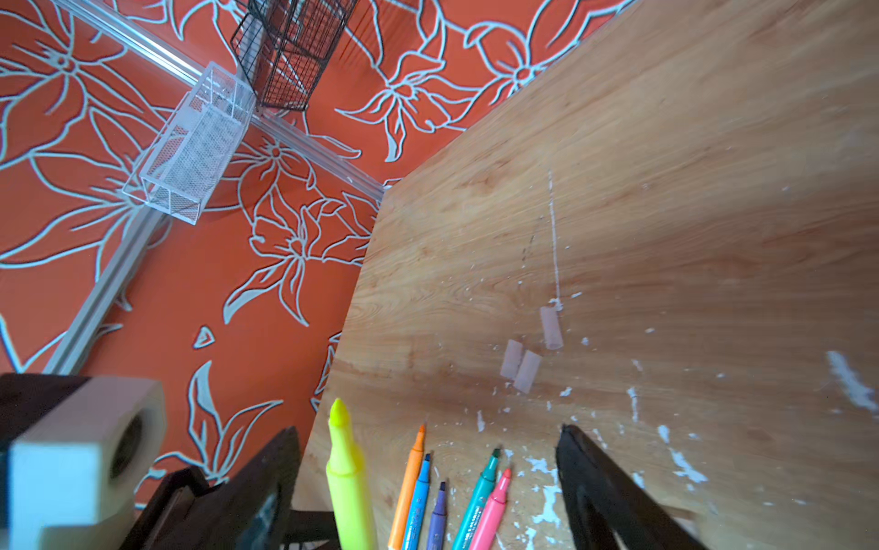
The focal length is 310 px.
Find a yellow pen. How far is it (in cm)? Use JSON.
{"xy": [346, 464], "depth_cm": 11.6}
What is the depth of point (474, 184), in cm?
51.8
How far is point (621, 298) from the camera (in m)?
0.26
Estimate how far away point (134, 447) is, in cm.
10.7
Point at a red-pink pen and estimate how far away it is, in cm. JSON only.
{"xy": [496, 514], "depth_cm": 26.8}
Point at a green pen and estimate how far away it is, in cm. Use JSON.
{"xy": [483, 489], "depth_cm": 28.5}
